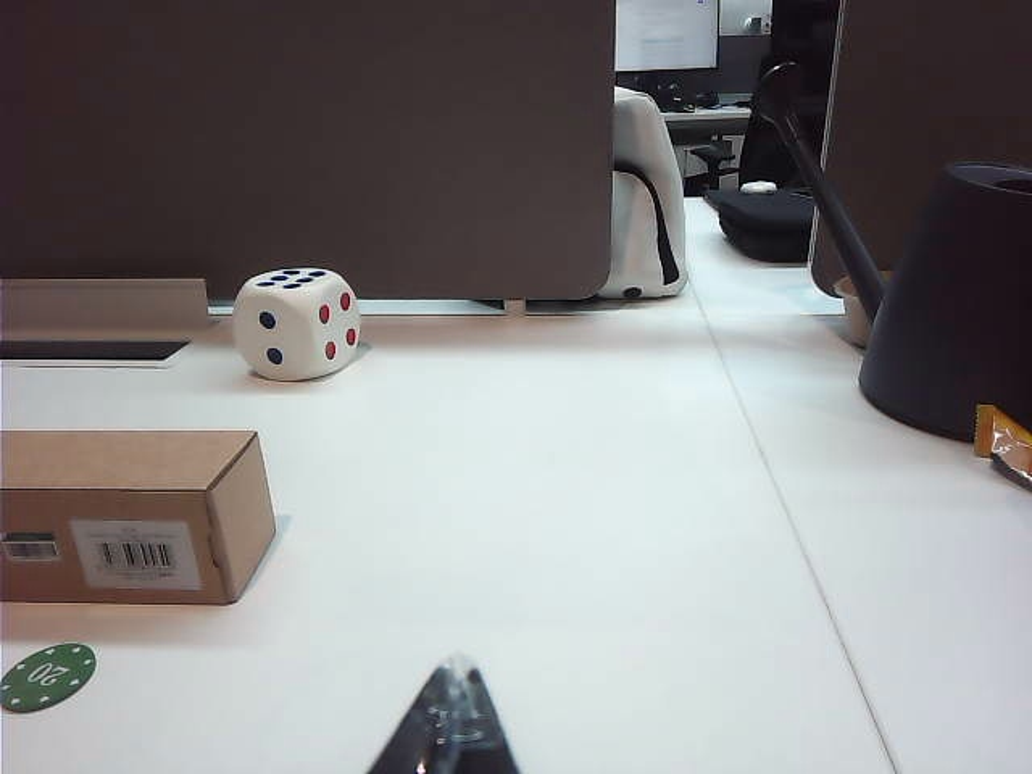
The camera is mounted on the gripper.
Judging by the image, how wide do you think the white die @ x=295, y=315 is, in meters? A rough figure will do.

Roughly 0.11 meters.

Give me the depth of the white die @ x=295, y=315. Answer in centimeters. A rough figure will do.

Roughly 61 centimeters.

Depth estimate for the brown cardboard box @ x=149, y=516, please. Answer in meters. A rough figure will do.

Roughly 0.35 meters.

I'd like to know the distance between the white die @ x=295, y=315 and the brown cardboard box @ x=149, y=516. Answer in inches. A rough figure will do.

Roughly 11 inches.

